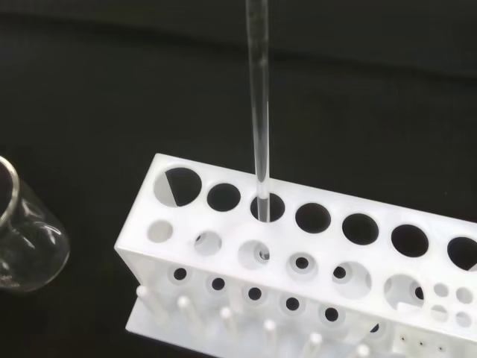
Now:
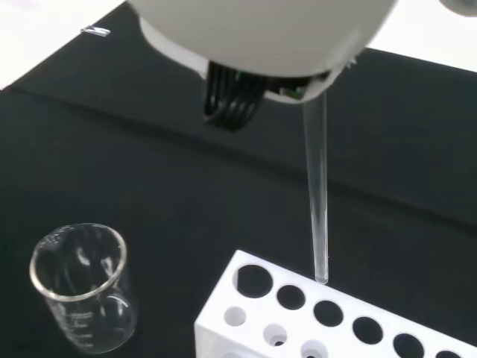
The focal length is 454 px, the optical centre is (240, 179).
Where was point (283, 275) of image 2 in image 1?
[214, 174]
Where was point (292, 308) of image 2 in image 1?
[225, 209]
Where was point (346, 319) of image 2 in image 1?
[287, 210]
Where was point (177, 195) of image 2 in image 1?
[96, 97]
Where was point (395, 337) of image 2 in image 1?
[344, 219]
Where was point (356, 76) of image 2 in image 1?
out of view
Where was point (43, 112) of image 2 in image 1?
out of view
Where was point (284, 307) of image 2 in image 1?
[216, 210]
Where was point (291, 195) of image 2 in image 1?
[228, 75]
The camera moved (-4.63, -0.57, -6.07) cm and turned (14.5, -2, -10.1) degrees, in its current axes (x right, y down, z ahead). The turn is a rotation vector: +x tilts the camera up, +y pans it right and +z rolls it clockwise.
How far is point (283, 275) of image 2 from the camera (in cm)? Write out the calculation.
In image 1: (214, 174)
Lens distortion: small
With the camera's turn undone = (214, 174) rotated by (-14.5, 2, 10.1) degrees = (220, 287)
Parallax in x = 220 − 283 = -63 px
Pixels from centre = 220 − 240 = -20 px
Depth = (focal length × move right − pixels from centre × move ahead) / parallax = (454 × (-4.63) − (-20) × (-6.07)) / (-63) = (-2102.02 − 121.4) / (-63) = -2223.42 / (-63) = 35.3 cm
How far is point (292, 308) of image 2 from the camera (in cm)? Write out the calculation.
In image 1: (225, 209)
Lens distortion: small
With the camera's turn undone = (225, 209) rotated by (-14.5, 2, 10.1) degrees = (225, 326)
Parallax in x = 225 − 292 = -67 px
Pixels from centre = 225 − 240 = -15 px
Depth = (focal length × move right − pixels from centre × move ahead) / parallax = (454 × (-4.63) − (-15) × (-6.07)) / (-67) = (-2102.02 − 91.05) / (-67) = -2193.07 / (-67) = 32.7 cm
